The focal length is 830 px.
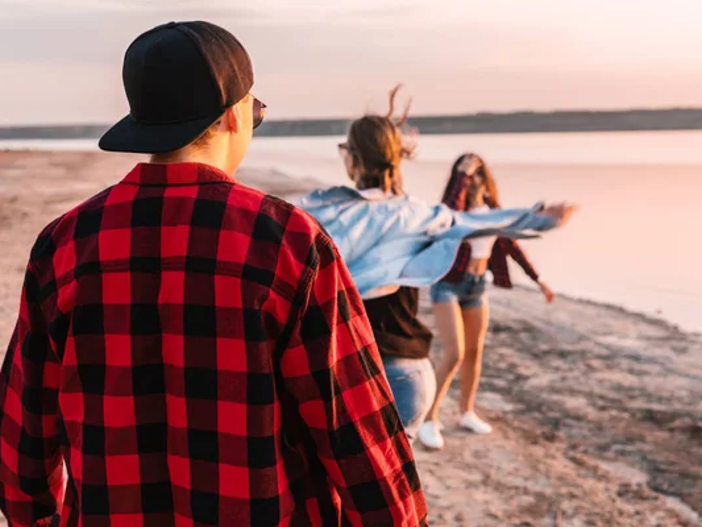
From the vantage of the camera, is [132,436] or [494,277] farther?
[494,277]

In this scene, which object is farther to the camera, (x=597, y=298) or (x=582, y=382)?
(x=597, y=298)

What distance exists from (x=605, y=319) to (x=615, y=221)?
8748 millimetres

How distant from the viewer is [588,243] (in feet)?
45.2

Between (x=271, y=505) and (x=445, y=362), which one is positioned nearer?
(x=271, y=505)

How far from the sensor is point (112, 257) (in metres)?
1.23

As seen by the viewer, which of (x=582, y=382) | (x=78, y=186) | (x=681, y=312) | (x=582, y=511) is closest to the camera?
(x=582, y=511)

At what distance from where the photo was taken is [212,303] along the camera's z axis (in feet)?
3.98

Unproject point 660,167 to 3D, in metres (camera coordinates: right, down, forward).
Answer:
(11.79, -3.64, 31.22)

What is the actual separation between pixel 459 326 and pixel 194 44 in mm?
3105

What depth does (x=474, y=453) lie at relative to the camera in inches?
171

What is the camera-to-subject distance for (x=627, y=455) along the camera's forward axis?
14.4 ft

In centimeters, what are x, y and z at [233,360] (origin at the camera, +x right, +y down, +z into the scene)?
(-17, 14, 122)

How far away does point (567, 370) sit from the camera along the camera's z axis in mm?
6094

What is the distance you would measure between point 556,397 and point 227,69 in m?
4.60

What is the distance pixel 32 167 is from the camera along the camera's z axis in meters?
19.3

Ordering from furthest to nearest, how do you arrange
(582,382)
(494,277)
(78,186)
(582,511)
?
(78,186) > (582,382) > (494,277) > (582,511)

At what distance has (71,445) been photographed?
1.34m

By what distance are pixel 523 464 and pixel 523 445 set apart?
10.9 inches

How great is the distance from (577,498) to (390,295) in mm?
1749

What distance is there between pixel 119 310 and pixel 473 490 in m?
2.99

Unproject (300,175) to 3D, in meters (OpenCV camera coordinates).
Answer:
(-1.46, -2.56, 24.17)

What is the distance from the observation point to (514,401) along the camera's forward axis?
5312 millimetres
